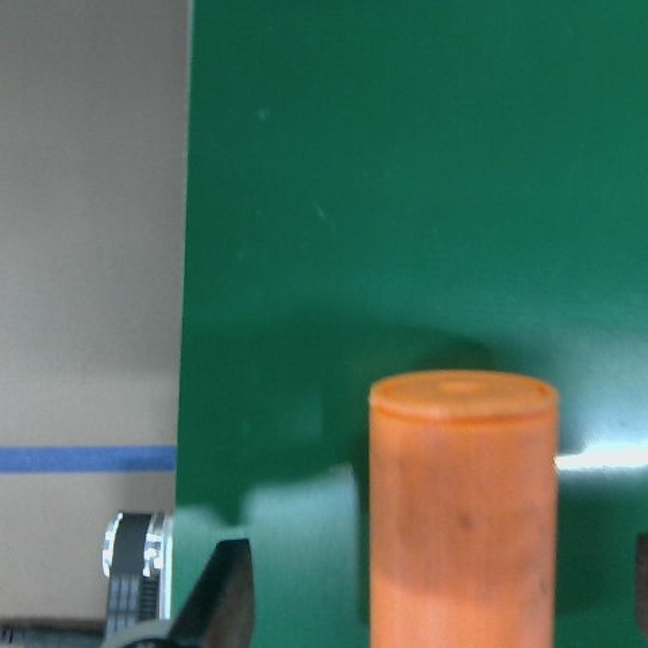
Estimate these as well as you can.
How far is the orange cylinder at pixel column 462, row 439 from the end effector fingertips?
3.9 centimetres.
